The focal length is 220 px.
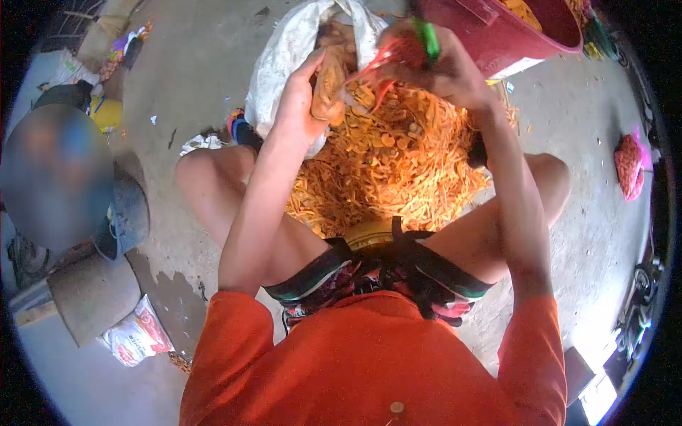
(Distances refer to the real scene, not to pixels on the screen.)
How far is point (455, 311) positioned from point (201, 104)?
1.228 metres

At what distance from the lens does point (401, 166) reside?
0.542 metres

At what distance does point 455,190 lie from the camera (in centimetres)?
67.9

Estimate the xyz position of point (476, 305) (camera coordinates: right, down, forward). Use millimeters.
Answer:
(663, 424, 791)

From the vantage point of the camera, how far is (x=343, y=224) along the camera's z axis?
2.478 feet

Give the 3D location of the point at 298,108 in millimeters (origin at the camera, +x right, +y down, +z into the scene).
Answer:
(-40, -124, 235)

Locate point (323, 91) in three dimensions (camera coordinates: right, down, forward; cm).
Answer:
(-1.1, -15.1, 24.1)

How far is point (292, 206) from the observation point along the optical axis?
79.0 centimetres

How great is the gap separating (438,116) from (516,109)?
57.9 cm

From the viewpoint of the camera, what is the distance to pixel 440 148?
502mm

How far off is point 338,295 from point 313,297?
4.8cm

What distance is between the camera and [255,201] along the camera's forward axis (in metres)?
0.269

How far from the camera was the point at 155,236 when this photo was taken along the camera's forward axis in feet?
3.300

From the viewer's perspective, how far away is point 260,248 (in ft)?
0.970

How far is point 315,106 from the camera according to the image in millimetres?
247
